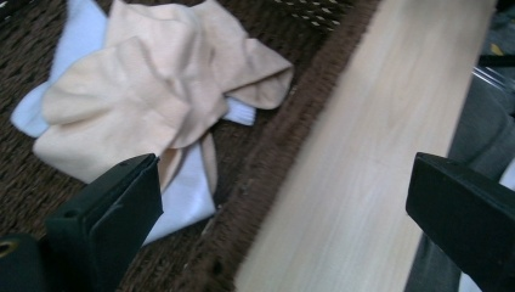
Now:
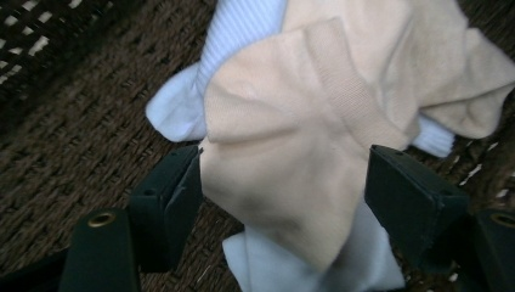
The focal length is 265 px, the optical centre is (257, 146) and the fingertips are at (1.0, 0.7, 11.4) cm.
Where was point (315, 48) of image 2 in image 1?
[122, 56]
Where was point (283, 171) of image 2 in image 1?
[104, 138]
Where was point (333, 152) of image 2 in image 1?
[144, 123]
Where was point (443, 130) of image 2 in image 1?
[247, 106]
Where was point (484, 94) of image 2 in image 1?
[265, 78]
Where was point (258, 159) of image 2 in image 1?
[86, 133]
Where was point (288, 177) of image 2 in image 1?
[109, 141]
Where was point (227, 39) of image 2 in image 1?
[68, 57]
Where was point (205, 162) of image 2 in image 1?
[47, 140]
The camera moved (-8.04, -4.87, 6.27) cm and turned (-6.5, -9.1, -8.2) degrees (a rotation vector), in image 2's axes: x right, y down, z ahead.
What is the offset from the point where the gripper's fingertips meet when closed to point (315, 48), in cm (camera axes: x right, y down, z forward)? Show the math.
In image 1: (122, 56)
Lens distortion: small
Without the rotation = (122, 56) rotated by (6.5, 9.1, 8.2) degrees = (182, 12)
Shift in x = 182 − 315 = -133 px
Pixels from centre = 182 − 257 = -75 px
Depth = (focal length × move right − pixels from centre × move ahead) ÷ shift = (265 × (-8.04) − (-75) × 6.27) ÷ (-133) = (-2130.6 − (-470.25)) ÷ (-133) = -1660.35 ÷ (-133) = 12.5 cm
Right of the camera = (x − centre x) × depth ÷ focal length = (315 − 257) × 12.5 ÷ 265 = 2.7 cm
Down from the camera = (y − centre y) × depth ÷ focal length = (48 − 146) × 12.5 ÷ 265 = -4.6 cm
From the fingertips = (right, down, depth) − fingertips = (2.7, -4.6, 12.5) − (1.0, 0.7, 11.4) = (1.7, -5.3, 1.1) cm
Would closing now pinch that exact spot? no
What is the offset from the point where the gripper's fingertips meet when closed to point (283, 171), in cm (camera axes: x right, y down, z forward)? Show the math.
In image 1: (104, 138)
Lens distortion: small
Without the rotation = (104, 138) rotated by (6.5, 9.1, 8.2) degrees = (159, 92)
Shift in x = 159 − 283 = -124 px
Pixels from centre = 159 − 257 = -98 px
Depth = (focal length × move right − pixels from centre × move ahead) ÷ shift = (265 × (-8.04) − (-98) × 6.27) ÷ (-124) = (-2130.6 − (-614.46)) ÷ (-124) = -1516.14 ÷ (-124) = 12.2 cm
Right of the camera = (x − centre x) × depth ÷ focal length = (283 − 257) × 12.2 ÷ 265 = 1.2 cm
Down from the camera = (y − centre y) × depth ÷ focal length = (171 − 146) × 12.2 ÷ 265 = 1.2 cm
From the fingertips = (right, down, depth) − fingertips = (1.2, 1.2, 12.2) − (1.0, 0.7, 11.4) = (0.2, 0.5, 0.8) cm
Would closing now pinch that exact spot? maybe
